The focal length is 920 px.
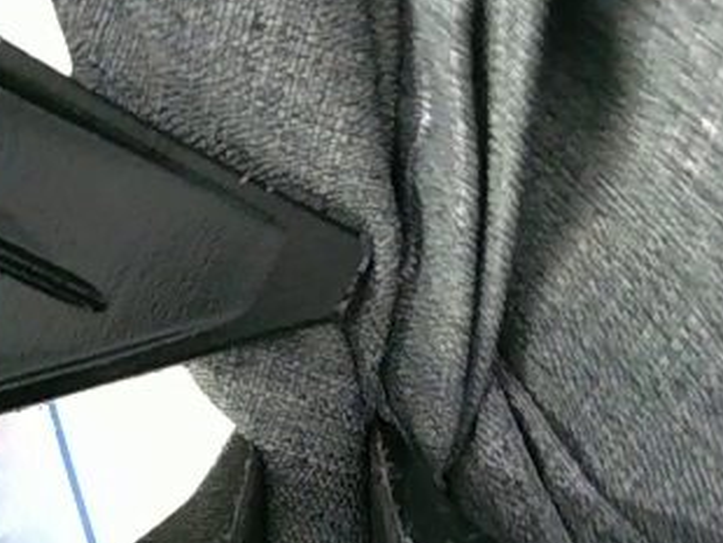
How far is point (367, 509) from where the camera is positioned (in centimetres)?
13.3

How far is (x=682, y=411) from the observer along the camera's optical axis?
106 mm

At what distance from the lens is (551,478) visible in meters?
0.12

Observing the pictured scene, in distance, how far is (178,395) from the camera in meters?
0.24

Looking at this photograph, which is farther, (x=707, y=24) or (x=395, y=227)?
(x=395, y=227)

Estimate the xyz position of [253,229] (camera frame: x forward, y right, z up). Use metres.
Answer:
(0.120, -0.014, 0.005)

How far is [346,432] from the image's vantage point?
13.0 cm

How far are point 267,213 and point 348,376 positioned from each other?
0.086ft

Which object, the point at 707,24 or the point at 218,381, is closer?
the point at 707,24

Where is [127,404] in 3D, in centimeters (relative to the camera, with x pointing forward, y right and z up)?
(28.2, -7.4, -4.2)

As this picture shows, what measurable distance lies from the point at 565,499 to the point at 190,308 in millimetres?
55

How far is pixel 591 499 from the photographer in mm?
116

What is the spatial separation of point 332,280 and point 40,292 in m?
0.04

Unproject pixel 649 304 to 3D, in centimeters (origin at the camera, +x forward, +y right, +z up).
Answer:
(10.5, 3.3, -0.4)

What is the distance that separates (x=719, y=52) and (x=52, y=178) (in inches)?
3.08

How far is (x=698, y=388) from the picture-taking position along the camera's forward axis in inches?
4.05

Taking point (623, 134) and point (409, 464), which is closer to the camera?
point (623, 134)

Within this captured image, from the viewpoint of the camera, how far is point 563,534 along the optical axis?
118mm

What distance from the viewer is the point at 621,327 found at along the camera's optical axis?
10.9 centimetres

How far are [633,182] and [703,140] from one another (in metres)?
0.01

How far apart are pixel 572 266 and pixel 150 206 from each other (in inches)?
2.11
